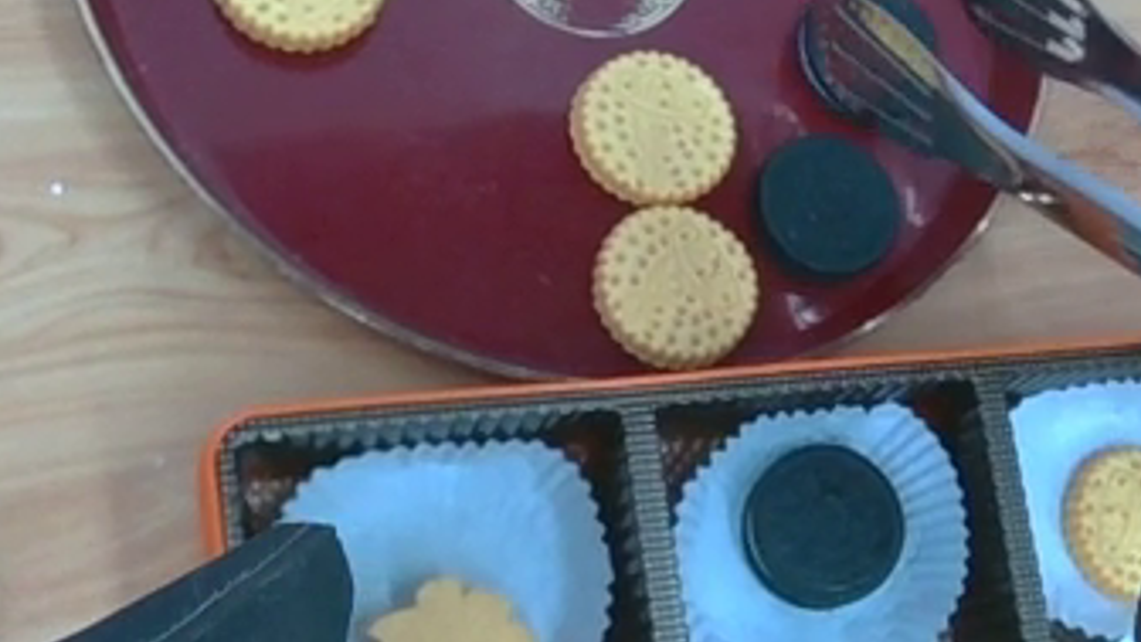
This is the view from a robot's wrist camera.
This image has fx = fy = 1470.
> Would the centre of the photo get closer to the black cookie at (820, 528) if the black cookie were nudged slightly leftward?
yes
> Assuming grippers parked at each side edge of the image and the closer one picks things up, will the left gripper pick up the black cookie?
no
